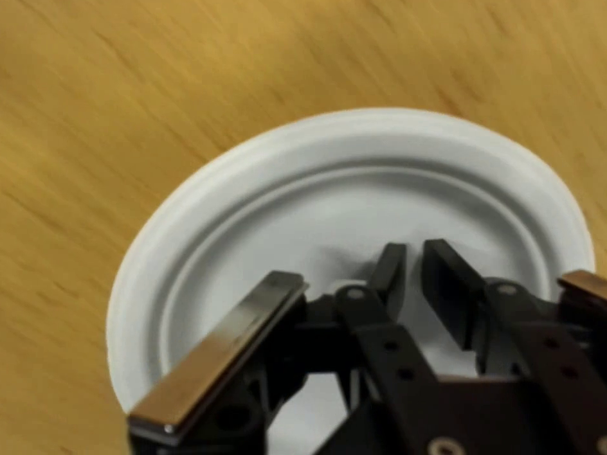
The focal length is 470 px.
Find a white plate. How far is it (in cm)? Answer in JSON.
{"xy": [357, 179], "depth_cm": 14.6}
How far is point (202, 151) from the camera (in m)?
0.144
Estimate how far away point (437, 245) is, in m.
0.157
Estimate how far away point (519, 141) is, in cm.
15.4
